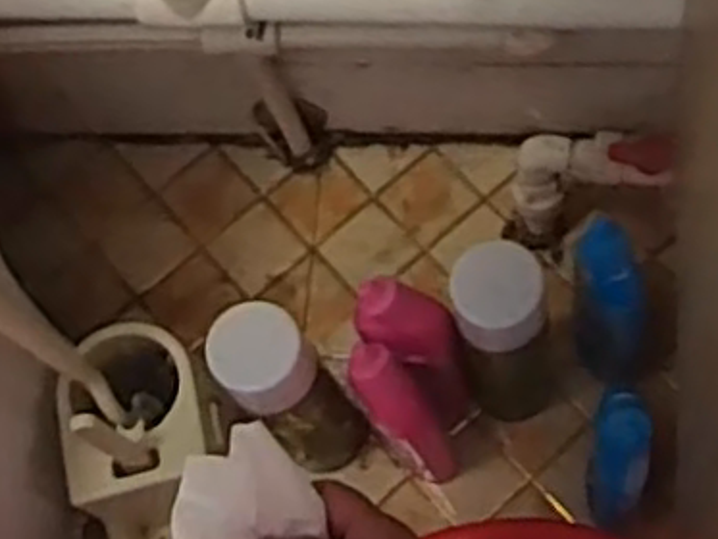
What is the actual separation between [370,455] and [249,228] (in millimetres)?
236

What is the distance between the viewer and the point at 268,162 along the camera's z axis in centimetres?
110.5

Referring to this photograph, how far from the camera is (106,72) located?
110.3cm

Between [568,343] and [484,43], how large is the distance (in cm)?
27.9

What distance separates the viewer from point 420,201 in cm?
107.2

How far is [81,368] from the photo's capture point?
34.53 inches

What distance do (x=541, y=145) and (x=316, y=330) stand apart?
259mm

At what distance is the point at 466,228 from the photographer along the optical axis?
3.455ft

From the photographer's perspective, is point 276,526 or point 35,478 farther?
point 35,478

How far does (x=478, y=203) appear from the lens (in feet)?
3.49

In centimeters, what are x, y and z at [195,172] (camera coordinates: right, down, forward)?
(-14.5, -8.7, 112.0)

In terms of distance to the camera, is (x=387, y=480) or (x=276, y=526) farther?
(x=387, y=480)

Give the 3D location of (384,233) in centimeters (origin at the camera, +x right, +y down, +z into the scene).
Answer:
(2.4, -3.1, 106.2)

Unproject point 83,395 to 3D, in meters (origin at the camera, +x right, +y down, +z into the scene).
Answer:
(-0.204, 0.096, 0.931)

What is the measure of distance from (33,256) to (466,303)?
454 millimetres

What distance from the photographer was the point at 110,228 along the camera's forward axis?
3.609 ft

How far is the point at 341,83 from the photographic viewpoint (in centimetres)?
107.1

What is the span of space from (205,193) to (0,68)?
198 mm

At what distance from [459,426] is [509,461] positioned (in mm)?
51

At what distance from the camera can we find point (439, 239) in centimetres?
105.5
